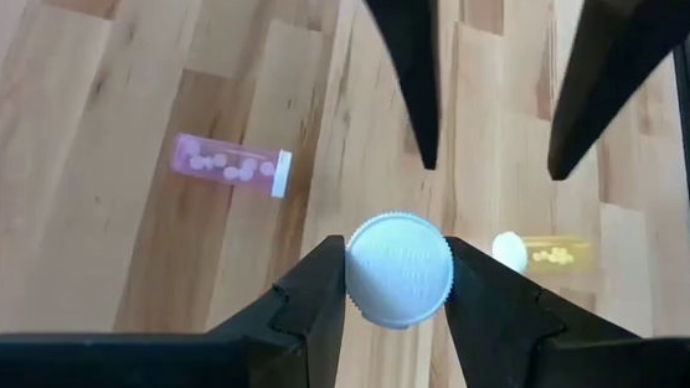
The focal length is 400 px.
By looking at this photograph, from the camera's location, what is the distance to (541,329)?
0.198ft

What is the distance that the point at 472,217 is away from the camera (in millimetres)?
271

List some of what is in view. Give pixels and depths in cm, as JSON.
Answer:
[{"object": "white cap", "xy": [397, 269], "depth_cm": 9.0}]

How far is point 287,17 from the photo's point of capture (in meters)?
0.270

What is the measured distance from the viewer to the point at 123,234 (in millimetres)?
221

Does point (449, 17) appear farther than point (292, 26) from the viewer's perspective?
Yes

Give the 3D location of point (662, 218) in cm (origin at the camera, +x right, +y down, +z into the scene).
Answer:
(25.7, 2.0, 31.1)

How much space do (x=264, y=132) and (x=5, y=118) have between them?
0.441 ft

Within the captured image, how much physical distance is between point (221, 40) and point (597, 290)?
31.2 cm

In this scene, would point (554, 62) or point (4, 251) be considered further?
point (554, 62)

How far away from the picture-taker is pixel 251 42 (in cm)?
26.0

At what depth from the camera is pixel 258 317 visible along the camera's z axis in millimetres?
63

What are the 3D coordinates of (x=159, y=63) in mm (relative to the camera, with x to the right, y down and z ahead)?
(-111, -78, 244)

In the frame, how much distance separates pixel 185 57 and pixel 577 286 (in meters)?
0.306

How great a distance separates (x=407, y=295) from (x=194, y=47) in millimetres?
225

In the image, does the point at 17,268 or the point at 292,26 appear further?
the point at 292,26

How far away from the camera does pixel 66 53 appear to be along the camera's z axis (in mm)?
233

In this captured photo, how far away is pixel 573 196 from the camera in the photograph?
11.63 inches
